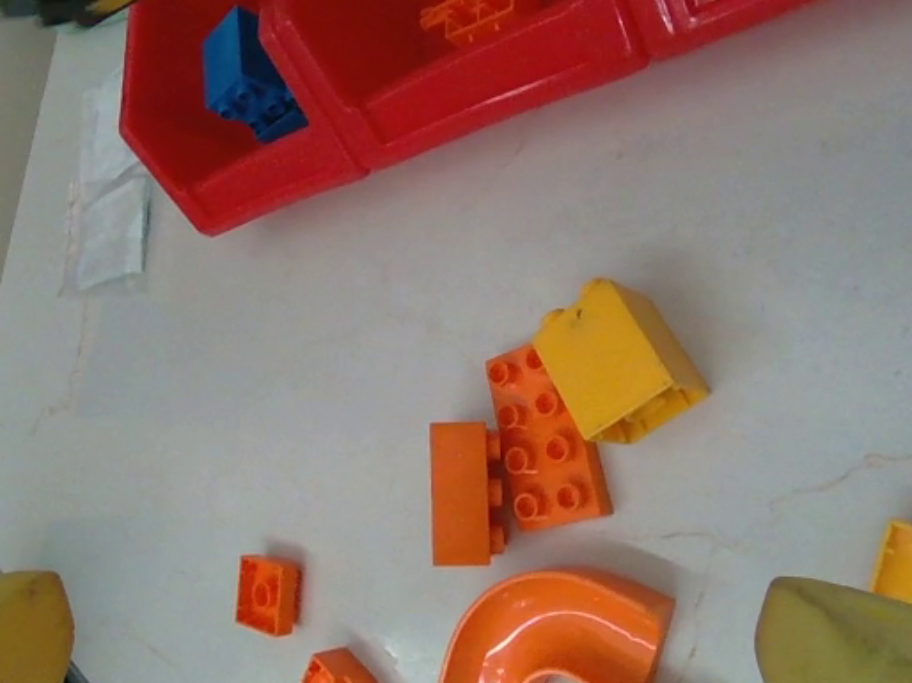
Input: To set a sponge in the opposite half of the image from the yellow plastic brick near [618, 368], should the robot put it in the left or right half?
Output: Left.
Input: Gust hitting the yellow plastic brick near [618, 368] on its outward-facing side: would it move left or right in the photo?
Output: Left.
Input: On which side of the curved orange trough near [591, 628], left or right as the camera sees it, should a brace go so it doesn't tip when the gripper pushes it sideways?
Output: Right.
